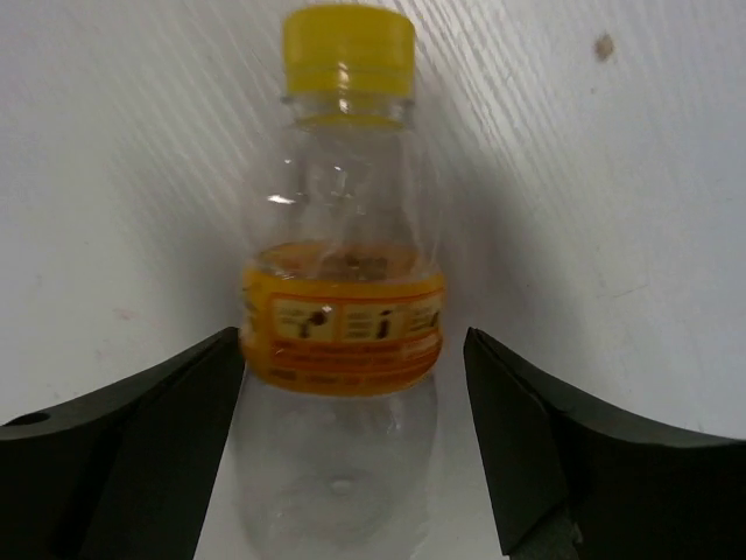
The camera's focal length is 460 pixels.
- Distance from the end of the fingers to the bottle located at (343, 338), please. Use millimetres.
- 46 millimetres
